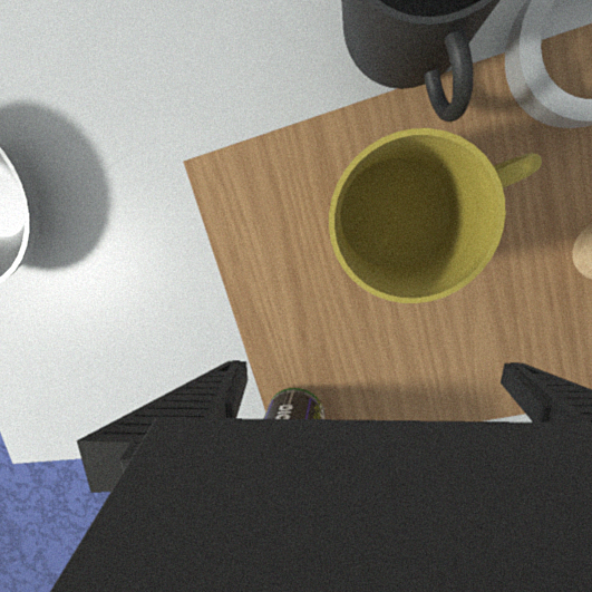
Relative to the camera, the mug at x=420, y=213 sits at a depth of 0.293 meters.
Along the camera's viewing axis, the point at x=432, y=30 is 0.185 meters out.
Measured from the camera, the closer of the point at x=522, y=372 and the point at x=459, y=229 is the point at x=522, y=372.
The straight-line distance between the mug at x=420, y=213 and the point at x=197, y=210 is 0.182 meters.
The distance between the lens and the point at x=197, y=210 is 0.323 meters.
The point at x=367, y=18 sits 0.196 meters from the camera.
